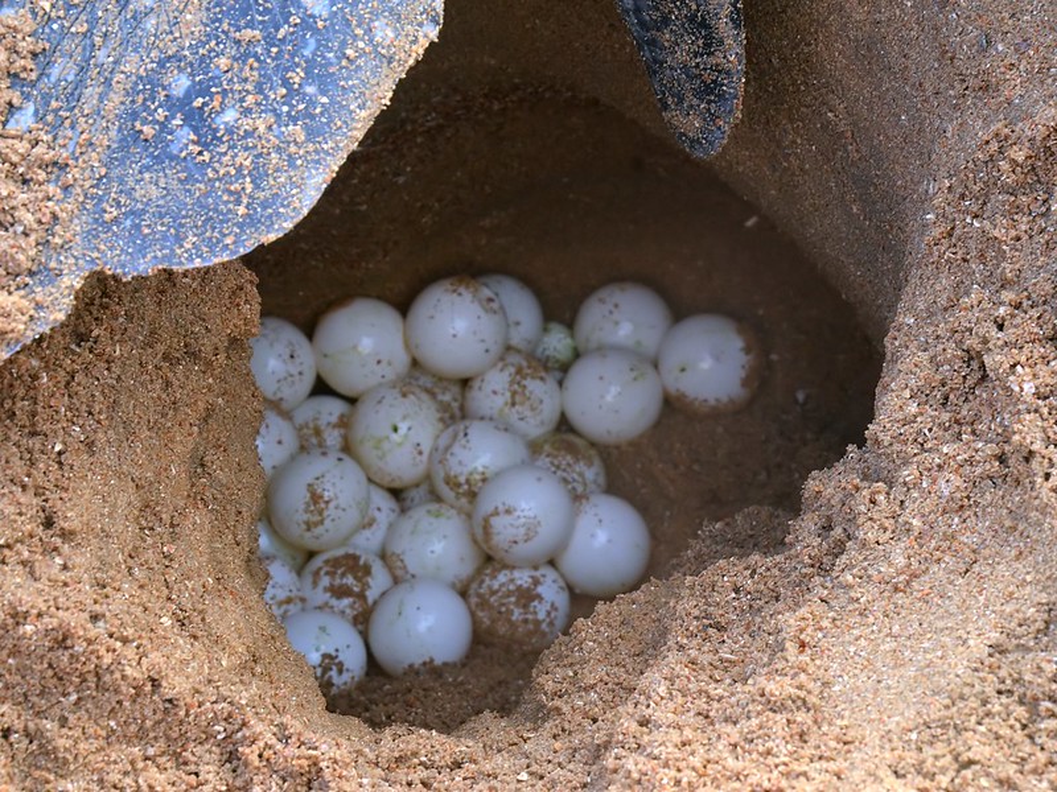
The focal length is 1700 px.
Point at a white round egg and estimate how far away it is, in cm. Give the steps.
Position in the image: (710, 363)
Opposite edges: (657, 361), (760, 367)
Apparent size = √((760 - 657)² + (367 - 361)²) = 103 px
Physical size ≈ 5.5 cm
Distance from the camera = focal length × physical size / apparent size = 1700 × 5.5 / 103 = 90.8 cm
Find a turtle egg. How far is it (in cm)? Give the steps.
Position in the image: (473, 460)
Opposite edges: (434, 485), (514, 432)
Apparent size = √((514 - 434)² + (485 - 432)²) = 96 px
Physical size ≈ 4.9 cm
Distance from the camera = focal length × physical size / apparent size = 1700 × 4.9 / 96 = 86.8 cm
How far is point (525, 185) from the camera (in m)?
0.93
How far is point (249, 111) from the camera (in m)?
0.62
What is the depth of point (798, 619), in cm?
61.5
